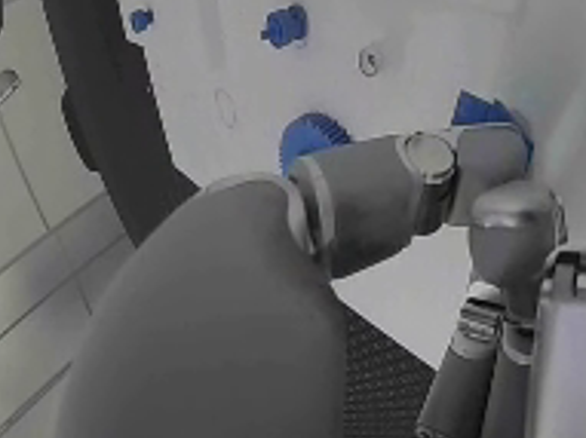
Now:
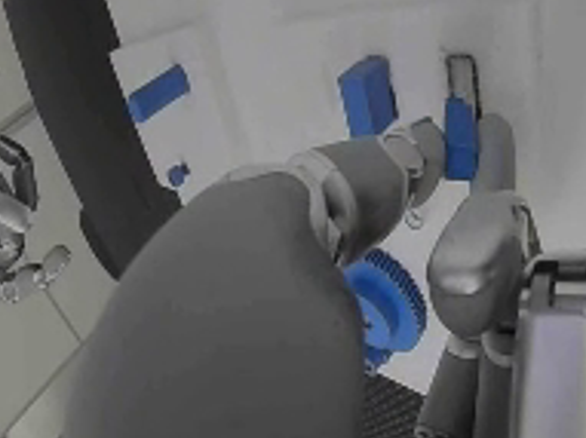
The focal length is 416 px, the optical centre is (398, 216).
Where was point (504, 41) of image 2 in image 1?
out of view
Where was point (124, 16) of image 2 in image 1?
out of view
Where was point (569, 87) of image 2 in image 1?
out of view
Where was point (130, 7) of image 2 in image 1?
out of view
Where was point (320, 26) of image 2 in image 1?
out of view
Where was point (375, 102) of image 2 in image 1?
out of view
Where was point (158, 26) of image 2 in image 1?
out of view
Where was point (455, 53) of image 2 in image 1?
out of view
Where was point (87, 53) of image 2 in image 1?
out of view
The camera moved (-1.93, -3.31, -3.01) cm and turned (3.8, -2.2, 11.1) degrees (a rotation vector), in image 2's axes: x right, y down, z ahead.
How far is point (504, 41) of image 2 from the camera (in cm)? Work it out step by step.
Same point in image 1: out of view, so can't triangulate
Estimated depth ≈ 12.3 cm
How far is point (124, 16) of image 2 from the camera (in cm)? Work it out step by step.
Same point in image 1: out of view, so can't triangulate
Estimated depth ≈ 26.1 cm
